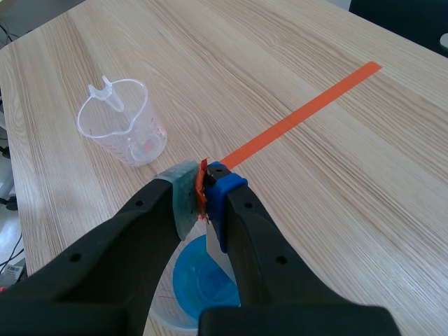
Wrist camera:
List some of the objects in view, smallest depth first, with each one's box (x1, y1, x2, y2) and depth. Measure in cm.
clear plastic measuring cup: [150, 220, 239, 335], 26.6 cm
orange tape strip: [220, 62, 382, 169], 35.6 cm
clear plastic measuring cup: [77, 76, 167, 166], 37.8 cm

